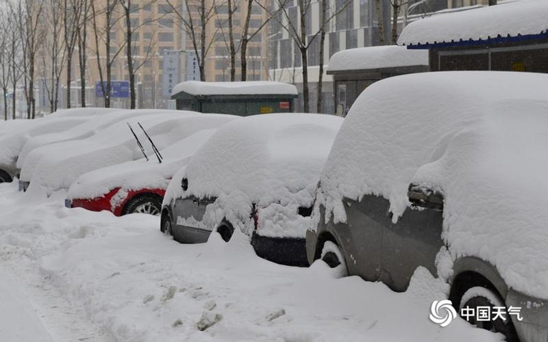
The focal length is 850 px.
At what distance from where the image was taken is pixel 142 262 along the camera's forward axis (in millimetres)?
8836

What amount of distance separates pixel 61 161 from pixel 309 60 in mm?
58431

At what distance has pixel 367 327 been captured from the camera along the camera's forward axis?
18.0 ft

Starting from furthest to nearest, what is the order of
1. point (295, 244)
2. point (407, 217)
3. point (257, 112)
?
point (257, 112)
point (295, 244)
point (407, 217)

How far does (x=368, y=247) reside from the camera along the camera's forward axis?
617 centimetres

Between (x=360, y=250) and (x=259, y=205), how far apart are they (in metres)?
1.88

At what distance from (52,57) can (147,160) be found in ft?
115

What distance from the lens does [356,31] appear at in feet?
217

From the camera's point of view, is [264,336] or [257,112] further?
[257,112]

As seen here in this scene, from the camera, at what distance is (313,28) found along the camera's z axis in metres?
71.4

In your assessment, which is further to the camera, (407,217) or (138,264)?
(138,264)

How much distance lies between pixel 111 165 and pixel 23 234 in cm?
336

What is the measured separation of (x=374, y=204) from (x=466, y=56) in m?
12.1

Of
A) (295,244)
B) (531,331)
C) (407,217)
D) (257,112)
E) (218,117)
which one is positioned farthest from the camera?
(257,112)

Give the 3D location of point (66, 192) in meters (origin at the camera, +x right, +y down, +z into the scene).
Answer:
(-3.61, 0.38, 14.85)

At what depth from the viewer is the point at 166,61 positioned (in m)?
33.7

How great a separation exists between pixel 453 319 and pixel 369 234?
4.43 ft

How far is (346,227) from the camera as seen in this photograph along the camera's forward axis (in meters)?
6.50

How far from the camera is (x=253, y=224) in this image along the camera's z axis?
8.09 m

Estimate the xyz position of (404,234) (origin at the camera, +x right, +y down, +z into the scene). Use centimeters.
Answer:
(86, 42, 559)

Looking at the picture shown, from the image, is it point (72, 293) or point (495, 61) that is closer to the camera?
point (72, 293)

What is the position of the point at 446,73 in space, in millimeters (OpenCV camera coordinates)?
(1239, -699, 6113)

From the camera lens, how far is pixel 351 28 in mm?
66875
